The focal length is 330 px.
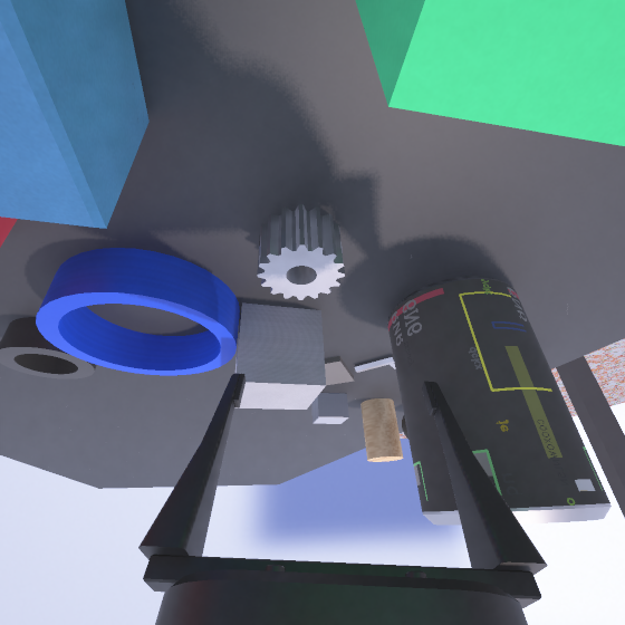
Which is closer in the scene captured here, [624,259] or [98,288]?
[98,288]

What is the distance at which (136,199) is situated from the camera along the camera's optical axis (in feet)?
0.407

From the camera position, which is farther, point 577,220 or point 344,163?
point 577,220

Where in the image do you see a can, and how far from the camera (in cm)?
(490, 403), 13.7 cm

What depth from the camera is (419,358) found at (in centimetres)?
16.4

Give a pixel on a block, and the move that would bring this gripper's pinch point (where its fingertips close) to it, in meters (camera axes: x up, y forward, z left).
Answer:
(280,356), offset (0.007, 0.028, 0.027)

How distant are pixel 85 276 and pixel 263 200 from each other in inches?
3.23

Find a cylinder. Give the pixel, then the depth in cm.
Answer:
[381,430], 33.8 cm

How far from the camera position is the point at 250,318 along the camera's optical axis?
183 mm

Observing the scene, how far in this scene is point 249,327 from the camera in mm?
180

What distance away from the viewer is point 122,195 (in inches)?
4.82

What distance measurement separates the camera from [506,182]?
125 millimetres

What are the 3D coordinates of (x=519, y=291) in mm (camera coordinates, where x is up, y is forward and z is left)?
(12, 189, -119)

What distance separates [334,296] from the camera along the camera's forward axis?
0.185 m

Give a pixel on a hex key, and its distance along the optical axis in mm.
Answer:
(375, 363), 260 mm

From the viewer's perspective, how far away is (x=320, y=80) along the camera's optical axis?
0.093 metres

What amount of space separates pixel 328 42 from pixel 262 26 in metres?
0.017

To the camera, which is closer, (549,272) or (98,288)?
(98,288)

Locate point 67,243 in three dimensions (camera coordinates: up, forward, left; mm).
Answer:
(30, 142, 106)

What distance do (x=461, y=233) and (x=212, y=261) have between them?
115 millimetres

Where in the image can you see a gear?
(300,248)

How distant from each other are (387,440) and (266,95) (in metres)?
0.318
